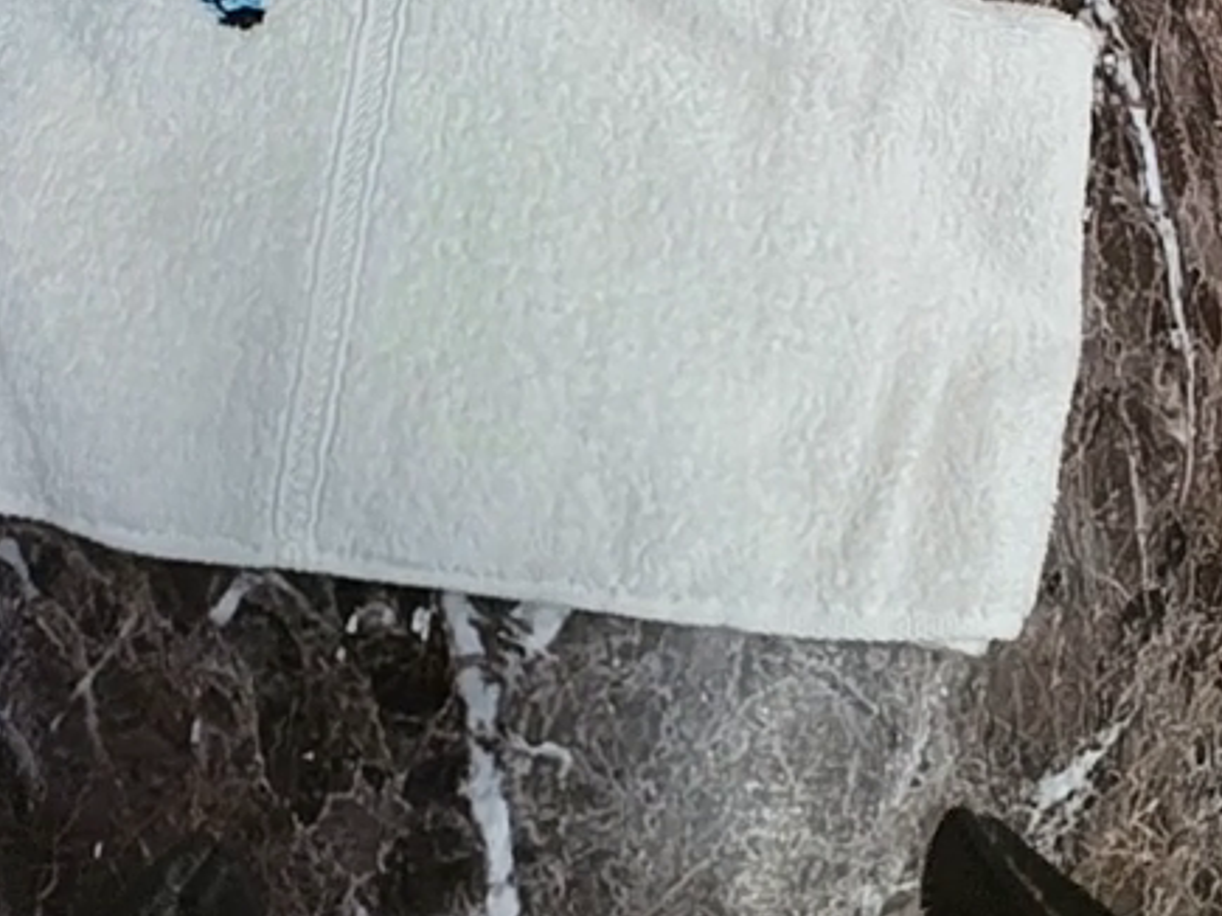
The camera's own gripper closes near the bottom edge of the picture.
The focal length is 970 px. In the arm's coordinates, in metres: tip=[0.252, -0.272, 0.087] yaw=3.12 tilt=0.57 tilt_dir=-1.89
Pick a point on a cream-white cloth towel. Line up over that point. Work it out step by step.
Cream-white cloth towel: pixel (293, 189)
Where the gripper would land: (519, 732)
Gap right in the picture: about -0.038 m
Gap up in the picture: about 0.092 m
Picture right, in the arm's axes = (cos(yaw), sin(yaw)) = (cos(3.12), sin(3.12)) = (-1.000, 0.022)
Picture up, in the arm's axes = (-sin(yaw), cos(yaw)) = (-0.022, -1.000)
Move = gap right * picture right + gap up * picture up = -0.038 * (-1.000, 0.022) + 0.092 * (-0.022, -1.000) = (0.036, -0.093) m
Target = tip + move = (0.252, -0.272) + (0.036, -0.093) = (0.288, -0.365) m
Distance to move = sqrt(0.036^2 + (-0.093)^2) = 0.100 m
Lined up before moving (within 0.02 m)? 0.100 >= 0.02, so no
